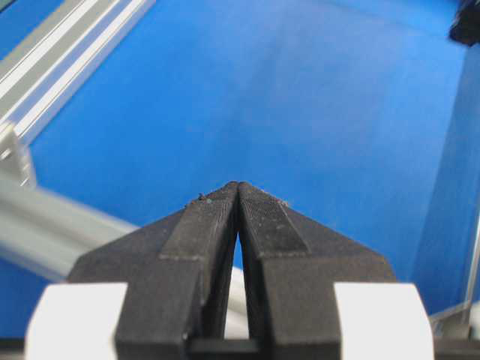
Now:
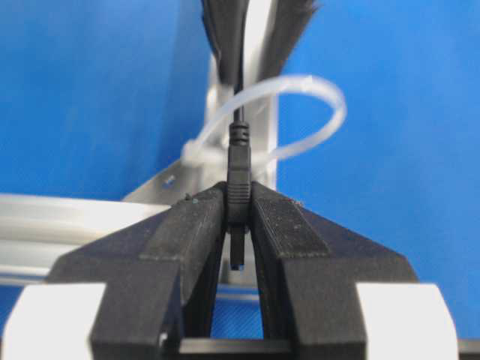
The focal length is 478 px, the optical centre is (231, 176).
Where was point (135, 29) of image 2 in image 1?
[396, 161]
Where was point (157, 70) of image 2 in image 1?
[414, 206]
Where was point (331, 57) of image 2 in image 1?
out of view
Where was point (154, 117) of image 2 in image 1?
[406, 252]
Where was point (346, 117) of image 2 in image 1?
out of view
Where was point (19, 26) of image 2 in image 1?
[292, 128]
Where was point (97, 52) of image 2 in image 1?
[359, 173]
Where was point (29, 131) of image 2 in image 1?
hidden
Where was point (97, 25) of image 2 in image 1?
[361, 147]
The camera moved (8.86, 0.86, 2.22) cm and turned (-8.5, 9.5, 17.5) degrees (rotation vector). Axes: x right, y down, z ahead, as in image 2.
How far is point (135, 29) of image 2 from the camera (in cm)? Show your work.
Same point in image 1: (396, 161)
Lens distortion: small
With the camera's turn undone = (396, 161) rotated by (8.5, -9.5, -17.5) degrees = (293, 56)
Shift in x = 293 - 135 = 158 px
Pixels from centre = 293 - 231 = 62 px
Depth = (focal length · move right - pixels from centre · move ahead) / shift = (478 · 8.86 - 62 · 2.22) / 158 = (4235.08 - 137.64) / 158 = 4097.44 / 158 = 25.9 cm
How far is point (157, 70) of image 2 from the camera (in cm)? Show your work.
Same point in image 1: (414, 206)
Lens distortion: small
With the camera's turn undone = (414, 206) rotated by (8.5, -9.5, -17.5) degrees = (320, 93)
Shift in x = 320 - 157 = 163 px
Pixels from centre = 320 - 231 = 89 px
Depth = (focal length · move right - pixels from centre · move ahead) / shift = (478 · 8.86 - 89 · 2.22) / 163 = (4235.08 - 197.58) / 163 = 4037.5 / 163 = 24.8 cm
